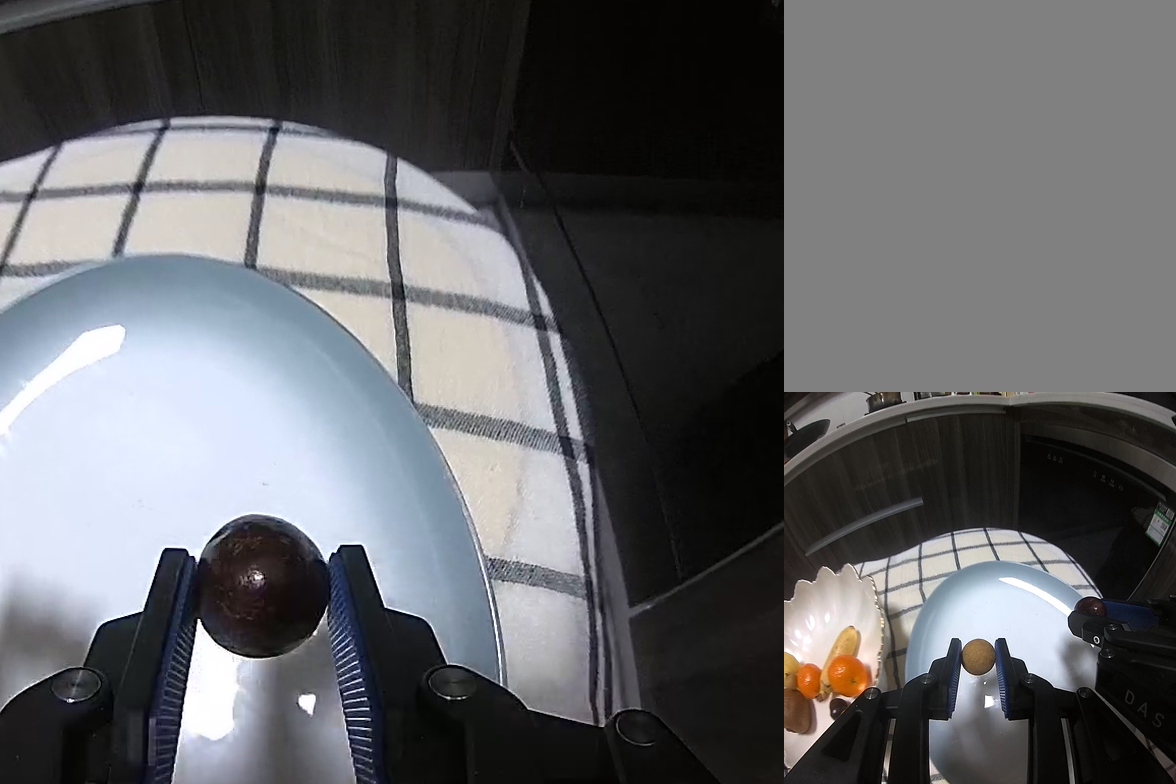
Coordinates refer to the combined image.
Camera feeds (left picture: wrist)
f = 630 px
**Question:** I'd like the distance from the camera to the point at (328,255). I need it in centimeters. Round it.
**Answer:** 27 cm

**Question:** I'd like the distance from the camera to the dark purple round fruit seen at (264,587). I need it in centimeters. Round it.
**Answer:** 11 cm

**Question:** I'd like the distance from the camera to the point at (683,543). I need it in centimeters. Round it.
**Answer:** 51 cm

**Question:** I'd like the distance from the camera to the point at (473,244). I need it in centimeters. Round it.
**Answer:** 28 cm

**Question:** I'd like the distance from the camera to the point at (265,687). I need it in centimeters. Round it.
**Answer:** 17 cm

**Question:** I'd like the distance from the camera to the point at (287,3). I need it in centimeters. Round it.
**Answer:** 63 cm

